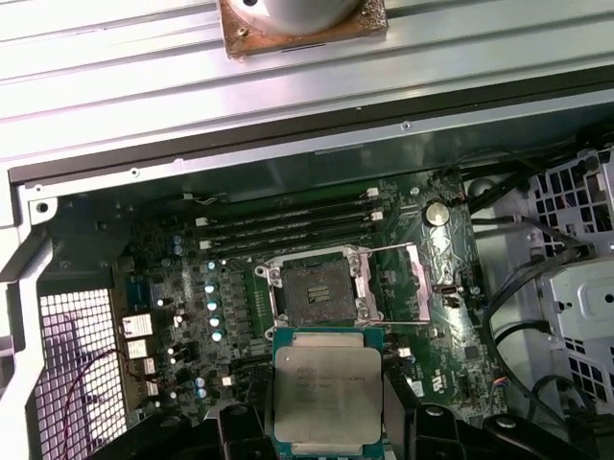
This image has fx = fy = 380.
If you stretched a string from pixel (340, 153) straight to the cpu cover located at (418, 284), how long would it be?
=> Roughly 0.15 meters.
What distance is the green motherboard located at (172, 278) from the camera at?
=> Roughly 0.33 meters.
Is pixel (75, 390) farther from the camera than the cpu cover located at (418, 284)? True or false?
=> False.
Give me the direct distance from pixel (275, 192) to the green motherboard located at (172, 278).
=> Roughly 0.12 meters.
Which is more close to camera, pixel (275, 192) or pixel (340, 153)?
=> Pixel (340, 153).
